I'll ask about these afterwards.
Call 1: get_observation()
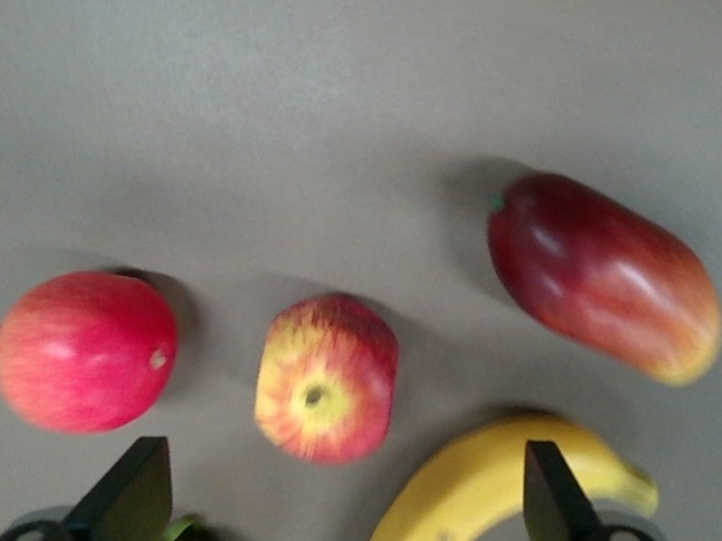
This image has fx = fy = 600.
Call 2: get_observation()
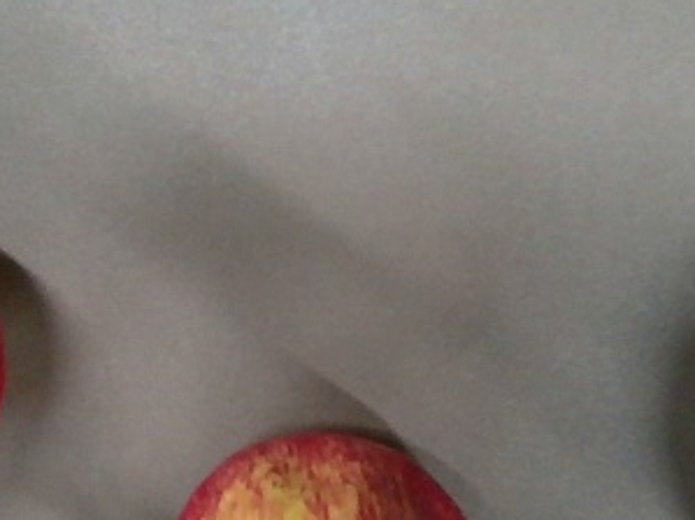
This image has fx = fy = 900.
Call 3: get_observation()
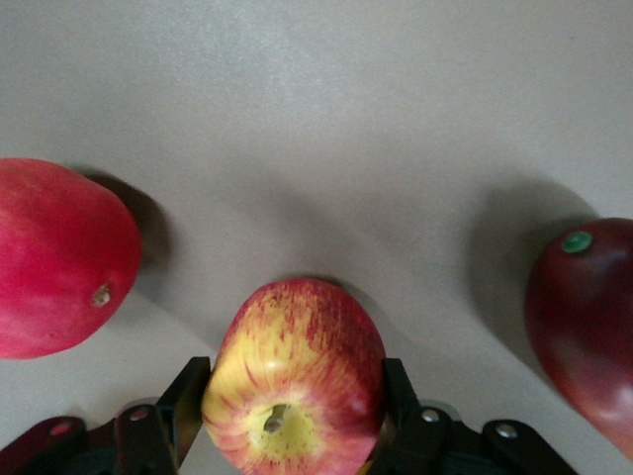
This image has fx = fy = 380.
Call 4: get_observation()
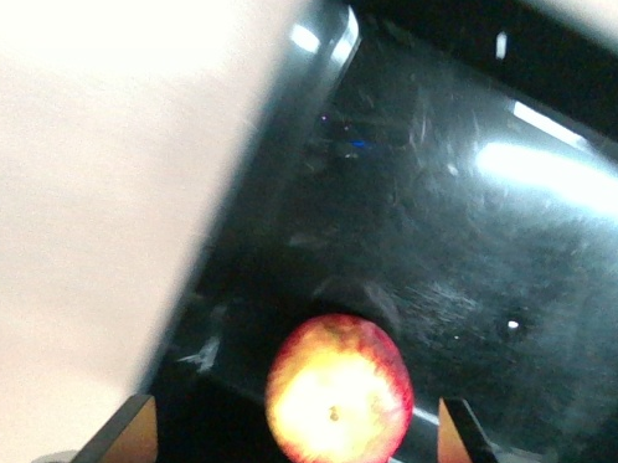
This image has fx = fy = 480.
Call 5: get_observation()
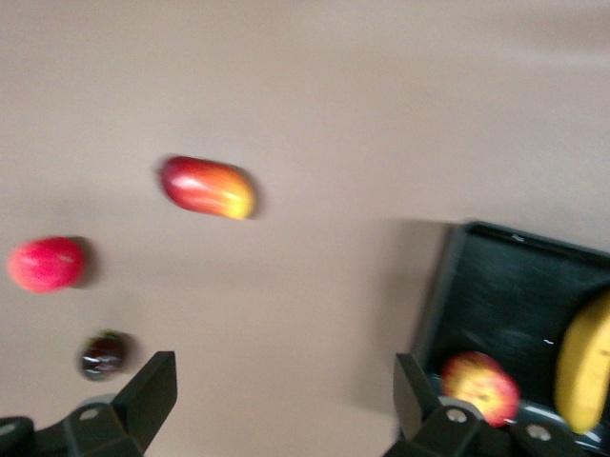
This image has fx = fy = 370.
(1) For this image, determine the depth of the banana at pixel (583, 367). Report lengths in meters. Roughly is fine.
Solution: 0.39 metres
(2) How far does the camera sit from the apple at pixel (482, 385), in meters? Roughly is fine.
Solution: 0.39 metres
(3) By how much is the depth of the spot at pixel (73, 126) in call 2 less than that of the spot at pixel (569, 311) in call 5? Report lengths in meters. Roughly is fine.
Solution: 0.23 metres
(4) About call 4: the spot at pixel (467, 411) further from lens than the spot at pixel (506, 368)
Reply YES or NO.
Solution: NO
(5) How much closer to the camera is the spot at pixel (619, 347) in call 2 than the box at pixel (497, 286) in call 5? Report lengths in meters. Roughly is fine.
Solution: 0.23 metres
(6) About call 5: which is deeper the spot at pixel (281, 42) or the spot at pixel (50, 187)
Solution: the spot at pixel (50, 187)
